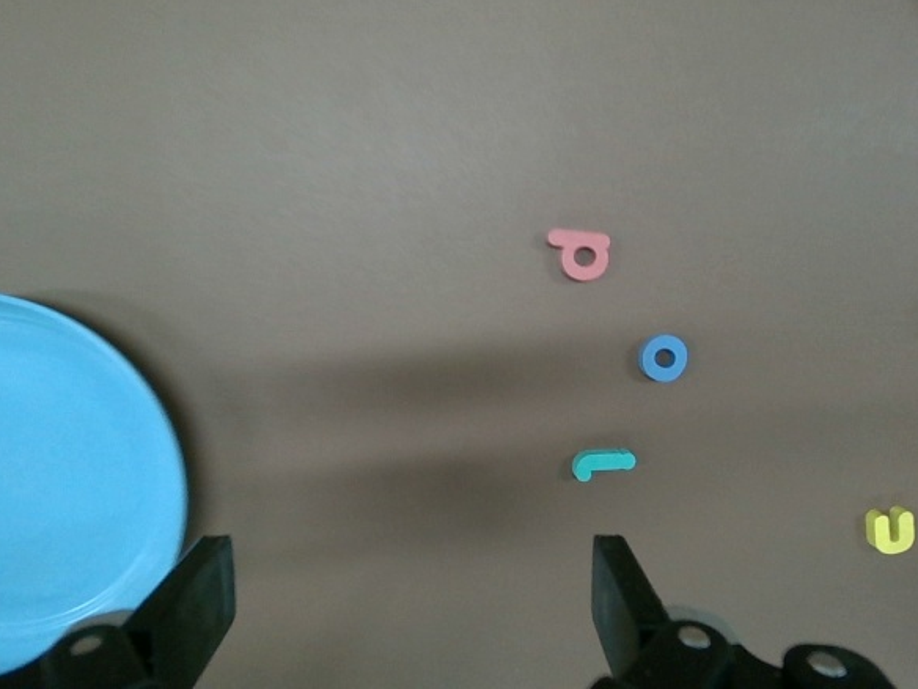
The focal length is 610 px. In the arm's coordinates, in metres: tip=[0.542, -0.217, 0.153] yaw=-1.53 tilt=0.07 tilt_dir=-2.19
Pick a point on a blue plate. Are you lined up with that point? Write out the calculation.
Blue plate: at (65, 472)
Spot straight below the gripper: (416, 398)
Gap right in the image ≈ -0.178 m
Gap up in the image ≈ -0.031 m
Image right, in the arm's axes = (cos(yaw), sin(yaw)) = (cos(-1.53), sin(-1.53)) = (0.041, -0.999)
Image up, in the arm's axes = (-sin(yaw), cos(yaw)) = (0.999, 0.041)
Move = gap right * image right + gap up * image up = -0.178 * (0.041, -0.999) + (-0.031) * (0.999, 0.041) = (-0.038, 0.177) m
Goal = tip + move = (0.542, -0.217) + (-0.038, 0.177) = (0.504, -0.040) m
Distance to move = sqrt((-0.038)^2 + 0.177^2) = 0.181 m
Lined up (within 0.02 m)? 0.181 >= 0.02, so no
